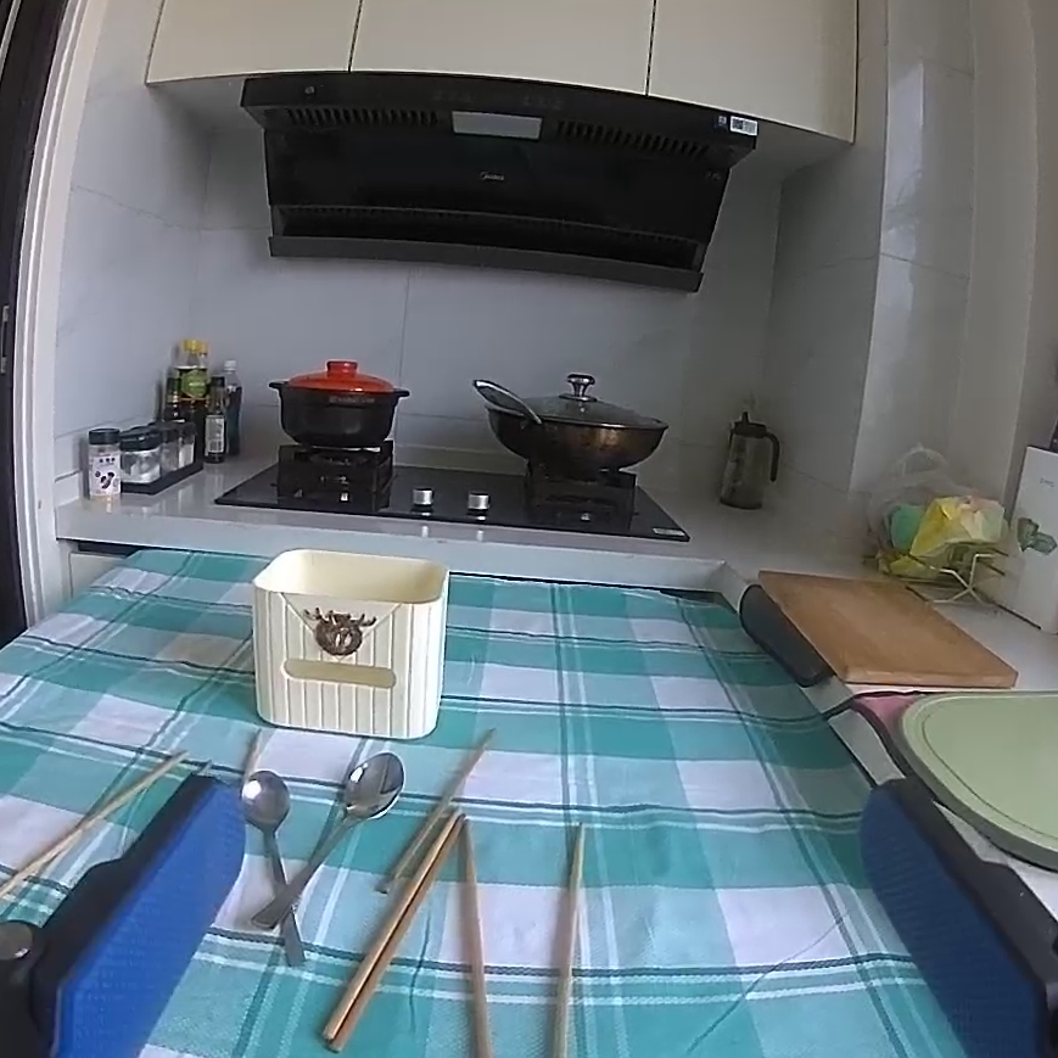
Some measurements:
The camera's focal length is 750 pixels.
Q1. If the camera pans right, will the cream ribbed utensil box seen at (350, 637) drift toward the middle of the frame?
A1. No.

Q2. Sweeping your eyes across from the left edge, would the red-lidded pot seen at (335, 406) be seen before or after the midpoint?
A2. Before.

